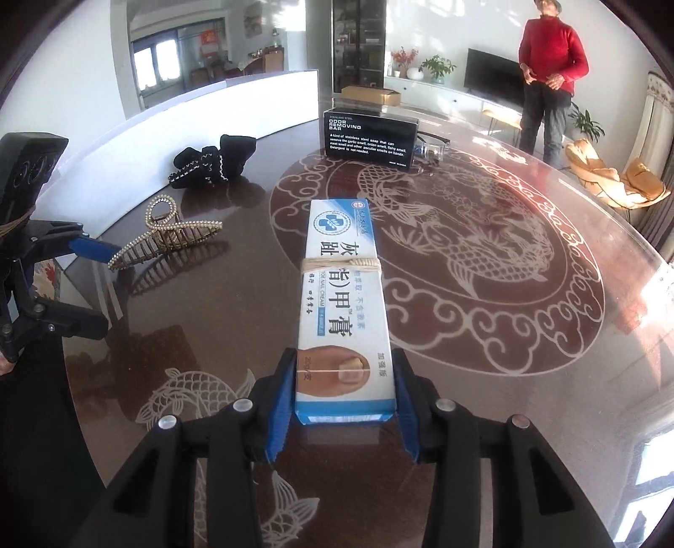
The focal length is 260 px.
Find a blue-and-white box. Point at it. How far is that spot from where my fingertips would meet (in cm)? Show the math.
Where the fingertips would meet: at (343, 361), depth ≈ 12.9 cm
Blue-and-white box: at (345, 369), depth ≈ 10.4 cm
Ahead = object depth - fingertip depth = 10.4 - 12.9 = -2.5 cm
Right of the fingertips ≈ 0.0 cm
Down from the fingertips ≈ -0.3 cm
Distance = sqrt(ahead^2 + right^2 + down^2) = sqrt((-2.5)^2 + 0.0^2 + (-0.3)^2) = 2.5 cm
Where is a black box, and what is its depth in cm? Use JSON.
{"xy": [368, 135], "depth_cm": 24.9}
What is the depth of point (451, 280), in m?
0.164
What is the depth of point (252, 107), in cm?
29.5
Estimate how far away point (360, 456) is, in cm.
10.0
